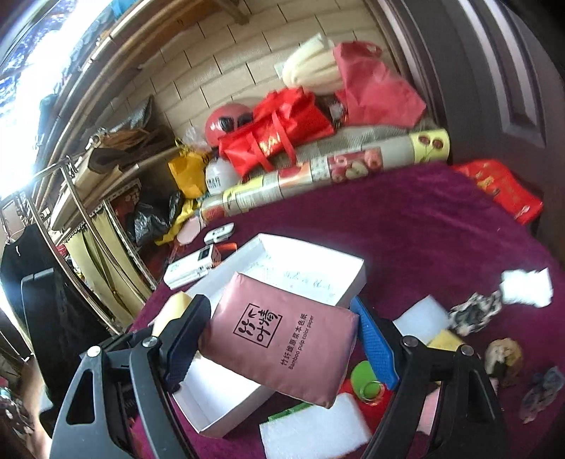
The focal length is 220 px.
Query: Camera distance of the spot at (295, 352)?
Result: Somewhere near 0.09 meters.
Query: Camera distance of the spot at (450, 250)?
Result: Somewhere near 0.26 meters.
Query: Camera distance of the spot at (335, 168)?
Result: Somewhere near 0.59 meters.
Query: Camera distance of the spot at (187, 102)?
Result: Somewhere near 0.94 meters.
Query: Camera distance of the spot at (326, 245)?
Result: Somewhere near 0.41 meters.
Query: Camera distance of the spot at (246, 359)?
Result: Somewhere near 0.09 meters.
